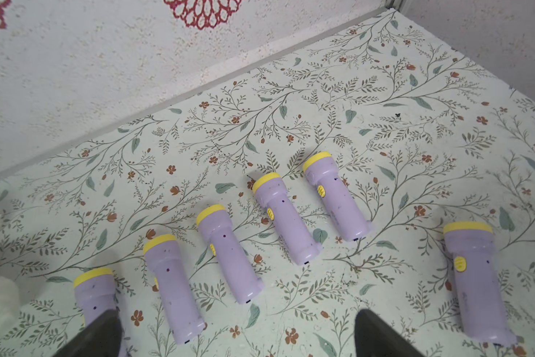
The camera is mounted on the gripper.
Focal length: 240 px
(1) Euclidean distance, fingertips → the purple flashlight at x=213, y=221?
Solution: Distance from the fingertips to the purple flashlight at x=213, y=221: 23.3 cm.
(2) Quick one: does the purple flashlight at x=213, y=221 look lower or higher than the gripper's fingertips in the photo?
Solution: In the photo, the purple flashlight at x=213, y=221 appears higher than the gripper's fingertips.
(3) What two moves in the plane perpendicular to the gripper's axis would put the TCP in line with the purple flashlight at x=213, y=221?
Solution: You'd move 3.8 cm left and 10.0 cm down.
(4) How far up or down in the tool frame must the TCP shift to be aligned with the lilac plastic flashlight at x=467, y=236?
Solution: You'd move 9.5 cm down.
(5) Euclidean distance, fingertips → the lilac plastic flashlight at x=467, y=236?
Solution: Distance from the fingertips to the lilac plastic flashlight at x=467, y=236: 33.1 cm.
